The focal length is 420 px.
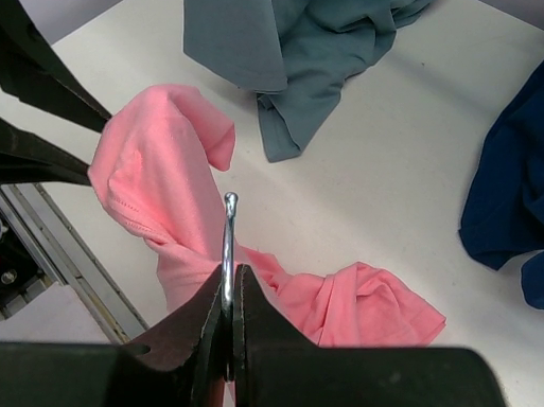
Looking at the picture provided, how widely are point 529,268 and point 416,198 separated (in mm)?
191

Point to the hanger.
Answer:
(229, 237)

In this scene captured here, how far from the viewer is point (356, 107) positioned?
604 mm

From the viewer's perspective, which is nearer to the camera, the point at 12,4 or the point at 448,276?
the point at 12,4

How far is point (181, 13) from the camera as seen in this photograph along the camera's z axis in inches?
29.28

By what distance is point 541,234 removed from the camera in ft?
1.433

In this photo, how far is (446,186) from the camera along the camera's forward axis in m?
0.530

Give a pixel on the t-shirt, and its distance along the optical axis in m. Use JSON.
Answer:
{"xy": [167, 169], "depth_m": 0.209}

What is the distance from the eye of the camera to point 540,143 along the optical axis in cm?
45.5

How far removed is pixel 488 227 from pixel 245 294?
425 millimetres

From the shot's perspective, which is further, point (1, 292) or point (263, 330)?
point (1, 292)

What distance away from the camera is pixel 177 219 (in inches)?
7.89

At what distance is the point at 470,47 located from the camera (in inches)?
25.34

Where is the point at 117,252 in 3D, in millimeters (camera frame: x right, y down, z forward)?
(-198, 63, 517)

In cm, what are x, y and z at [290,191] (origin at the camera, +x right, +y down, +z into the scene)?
(2.3, -1.5, 54.3)

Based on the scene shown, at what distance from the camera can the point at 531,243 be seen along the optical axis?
442 mm

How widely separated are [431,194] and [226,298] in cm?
46.9

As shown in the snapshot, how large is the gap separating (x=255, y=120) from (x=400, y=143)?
0.204 meters

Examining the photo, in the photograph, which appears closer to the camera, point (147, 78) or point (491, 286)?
point (491, 286)
